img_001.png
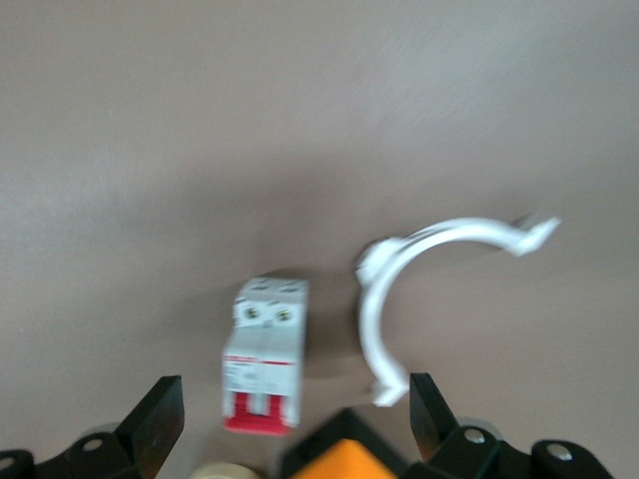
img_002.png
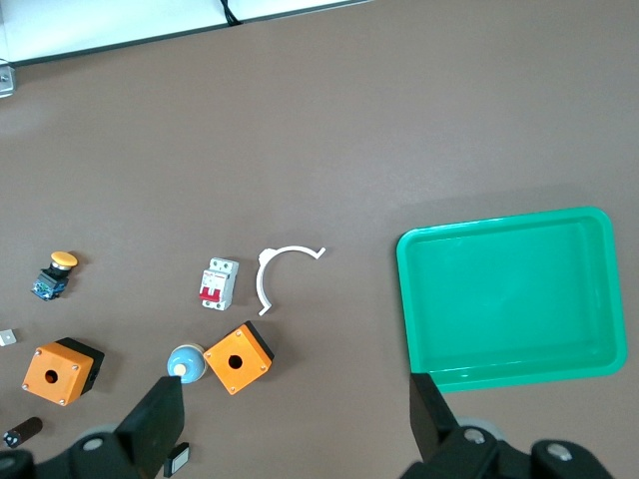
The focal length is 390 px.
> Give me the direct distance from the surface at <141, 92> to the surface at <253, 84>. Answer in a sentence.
The surface at <141, 92> and the surface at <253, 84> are 19.3 cm apart.
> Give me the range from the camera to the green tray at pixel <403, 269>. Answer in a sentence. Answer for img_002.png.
The picture puts the green tray at pixel <403, 269> at a depth of 61.0 cm.
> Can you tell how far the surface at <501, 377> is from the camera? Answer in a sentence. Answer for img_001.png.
From the lens, the surface at <501, 377> is about 26.3 cm away.
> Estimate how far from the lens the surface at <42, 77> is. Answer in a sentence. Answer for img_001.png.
Seen from the camera, the surface at <42, 77> lies at a depth of 21.8 cm.
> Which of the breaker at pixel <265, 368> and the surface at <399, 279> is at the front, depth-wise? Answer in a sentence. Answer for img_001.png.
Out of the breaker at pixel <265, 368> and the surface at <399, 279>, closest to the camera is the breaker at pixel <265, 368>.
